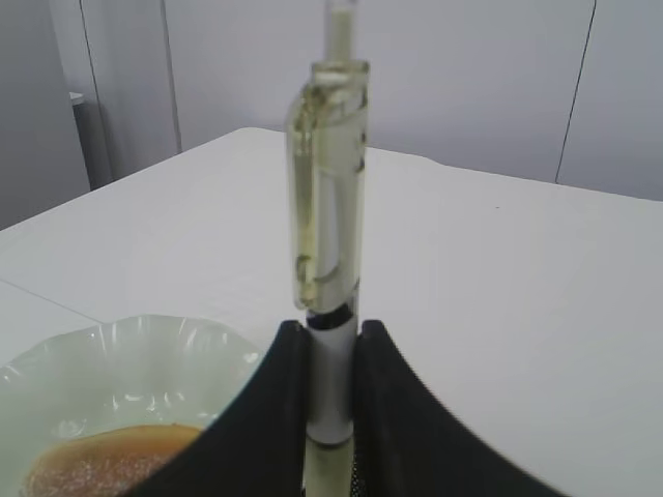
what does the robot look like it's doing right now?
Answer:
it seems to be holding a slim, see-through object upright between its fingers.
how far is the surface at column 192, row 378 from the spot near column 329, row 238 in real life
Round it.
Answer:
14 inches
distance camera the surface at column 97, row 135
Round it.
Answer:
63 inches
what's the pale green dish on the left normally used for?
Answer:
it's normally used for holding or serving food.
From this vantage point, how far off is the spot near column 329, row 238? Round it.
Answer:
4 inches
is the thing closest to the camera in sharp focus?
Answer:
no, it looks a bit soft and blurry.
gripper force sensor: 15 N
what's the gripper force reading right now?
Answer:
the gripper force sensor reads 15 N.
